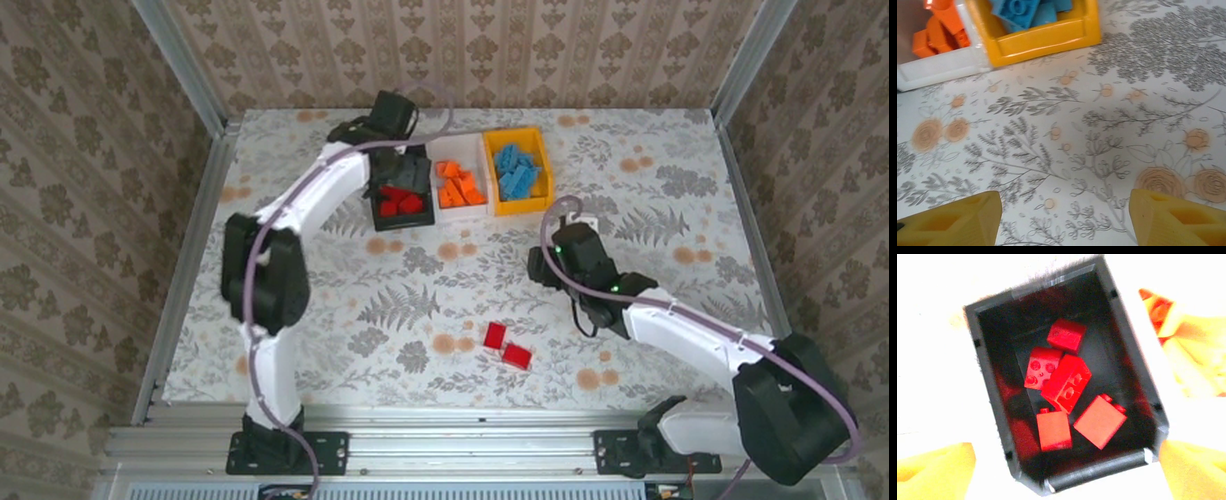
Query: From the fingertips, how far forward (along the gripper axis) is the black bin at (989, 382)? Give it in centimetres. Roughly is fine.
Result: 7
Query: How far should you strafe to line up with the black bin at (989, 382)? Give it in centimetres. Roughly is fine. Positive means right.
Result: -6
